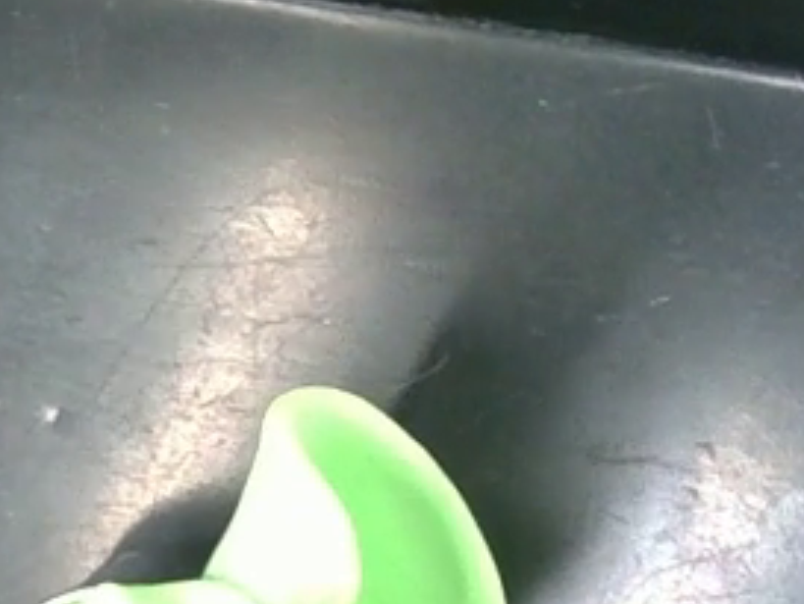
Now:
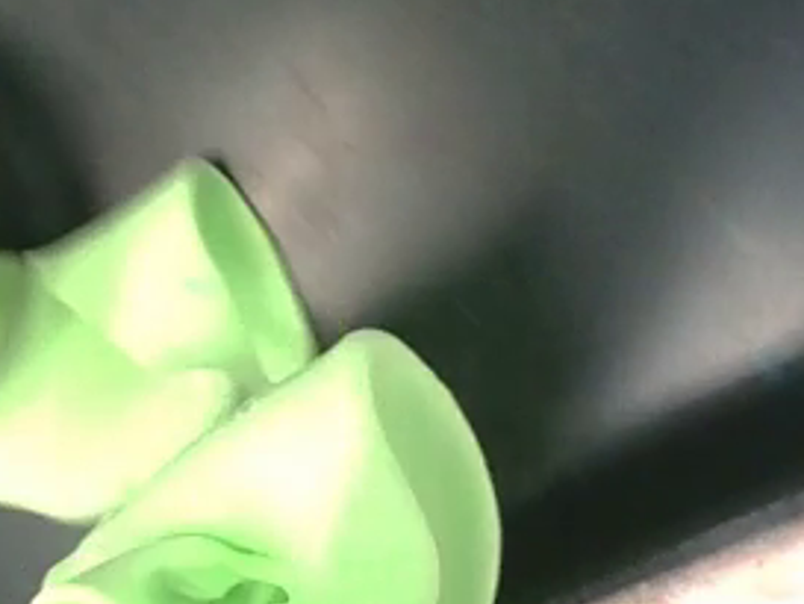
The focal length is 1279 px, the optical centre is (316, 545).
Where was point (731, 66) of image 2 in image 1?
out of view
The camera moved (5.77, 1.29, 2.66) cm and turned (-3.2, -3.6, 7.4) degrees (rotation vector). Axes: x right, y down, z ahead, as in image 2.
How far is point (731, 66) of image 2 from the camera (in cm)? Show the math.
In image 1: out of view, so can't triangulate
Depth by eye ≈ 17.3 cm
